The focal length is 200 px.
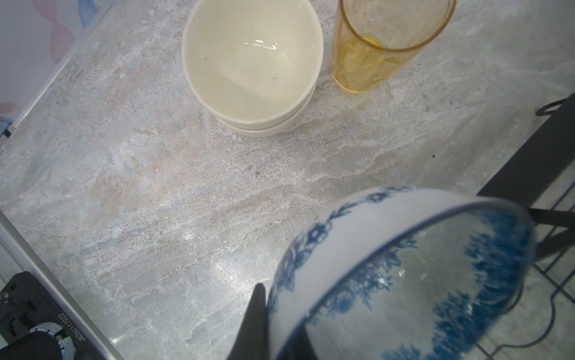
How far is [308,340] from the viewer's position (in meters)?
0.062

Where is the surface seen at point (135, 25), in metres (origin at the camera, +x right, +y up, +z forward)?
(-0.181, 0.194, 0.269)

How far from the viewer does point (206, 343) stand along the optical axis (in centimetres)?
24.3

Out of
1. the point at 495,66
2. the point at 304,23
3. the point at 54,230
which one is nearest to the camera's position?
the point at 304,23

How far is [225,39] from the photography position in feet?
0.618

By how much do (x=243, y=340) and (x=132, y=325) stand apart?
0.922ft

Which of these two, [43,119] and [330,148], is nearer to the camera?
[330,148]

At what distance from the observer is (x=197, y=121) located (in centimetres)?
25.5

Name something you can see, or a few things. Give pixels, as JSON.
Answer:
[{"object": "amber tumbler", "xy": [385, 43]}, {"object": "blue-patterned white bowl", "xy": [388, 249]}]

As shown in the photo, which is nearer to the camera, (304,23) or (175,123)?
(304,23)

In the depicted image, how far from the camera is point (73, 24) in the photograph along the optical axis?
0.298m

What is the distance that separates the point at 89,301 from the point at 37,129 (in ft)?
0.757

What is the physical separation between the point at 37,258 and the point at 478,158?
0.554 meters

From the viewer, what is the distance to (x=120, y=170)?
26.2cm

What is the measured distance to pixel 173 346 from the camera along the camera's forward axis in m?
0.246

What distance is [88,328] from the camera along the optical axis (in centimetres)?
25.6

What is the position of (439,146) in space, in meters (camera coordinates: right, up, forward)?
(0.189, 0.035, 0.226)

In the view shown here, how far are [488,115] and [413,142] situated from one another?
3.29 inches
